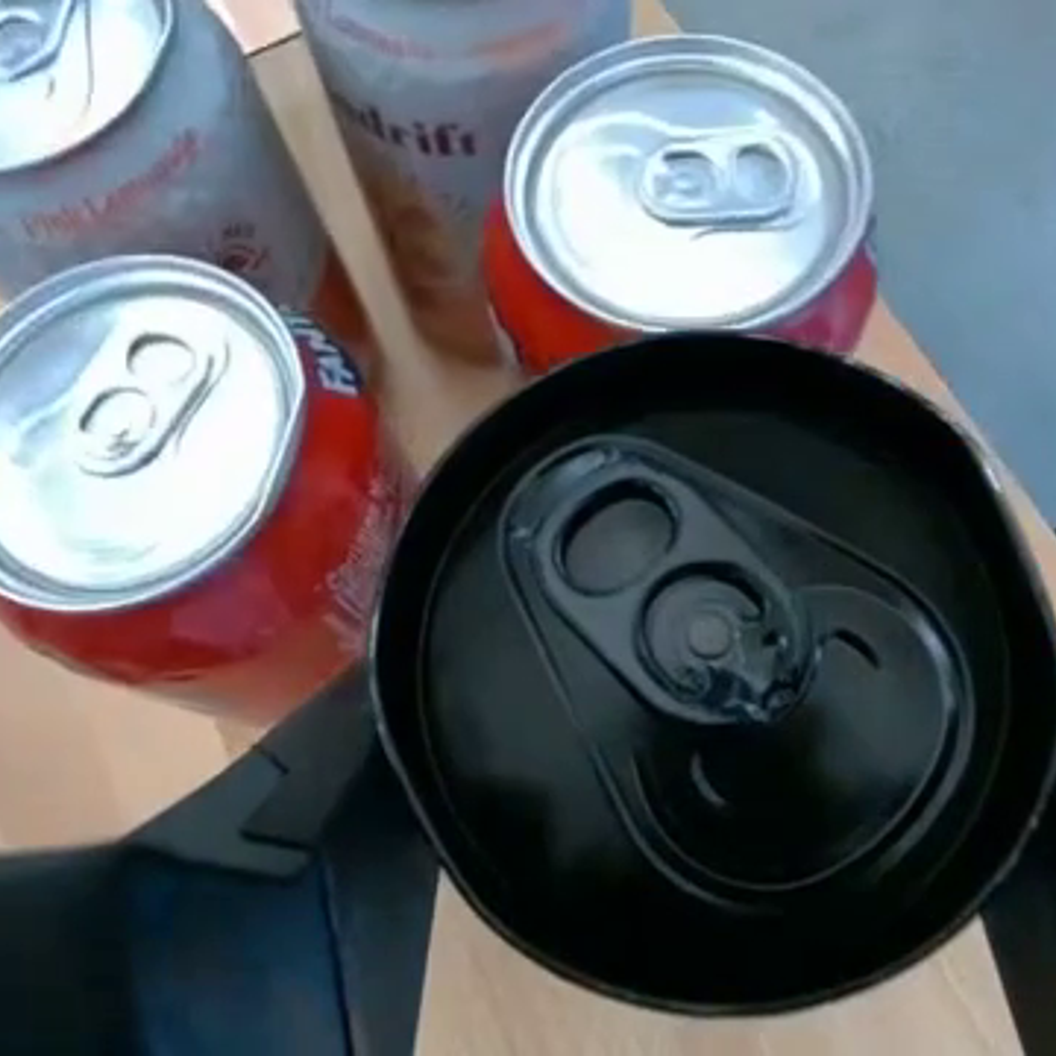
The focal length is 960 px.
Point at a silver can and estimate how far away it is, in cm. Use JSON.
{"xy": [63, 115], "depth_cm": 15.4}
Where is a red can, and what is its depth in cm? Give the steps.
Location: (162, 467)
Edges: (102, 675), (226, 274)
Apparent size = √((226 − 102)² + (675 − 274)²) = 420 px
True size ≈ 6.0 cm
Distance = focal length × true size ÷ apparent size = 960 × 6.0 ÷ 420 = 13.7 cm
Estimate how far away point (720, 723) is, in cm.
7.4
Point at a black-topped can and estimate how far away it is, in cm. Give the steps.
Location: (723, 658)
Edges: (573, 364), (865, 982)
Apparent size = √((865 − 573)² + (982 − 364)²) = 684 px
True size ≈ 5.5 cm
Distance = focal length × true size ÷ apparent size = 960 × 5.5 ÷ 684 = 7.7 cm
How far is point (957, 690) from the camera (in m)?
0.08
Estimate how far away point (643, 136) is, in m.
0.14
